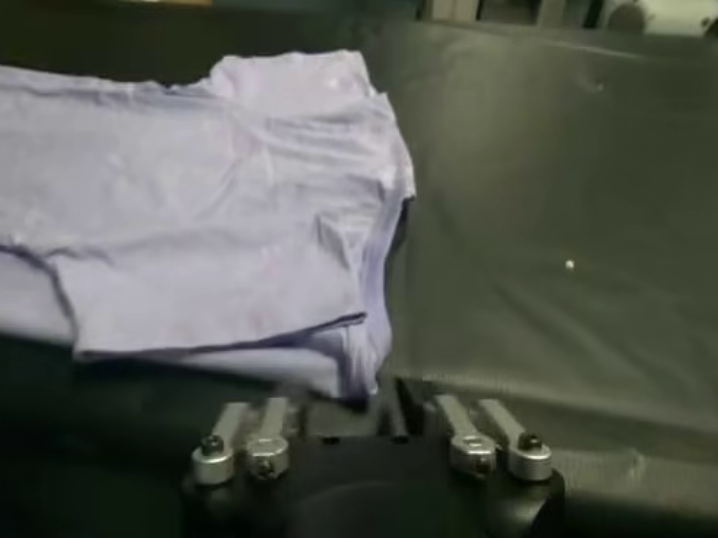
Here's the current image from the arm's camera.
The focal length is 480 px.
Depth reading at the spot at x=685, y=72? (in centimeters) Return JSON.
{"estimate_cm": 52.7}
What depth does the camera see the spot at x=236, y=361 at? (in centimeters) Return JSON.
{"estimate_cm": 25.0}
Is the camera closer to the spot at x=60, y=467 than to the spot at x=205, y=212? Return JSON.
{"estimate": true}
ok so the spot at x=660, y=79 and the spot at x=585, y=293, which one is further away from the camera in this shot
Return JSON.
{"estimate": "spot at x=660, y=79"}
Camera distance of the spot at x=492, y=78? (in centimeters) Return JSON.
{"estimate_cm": 50.8}
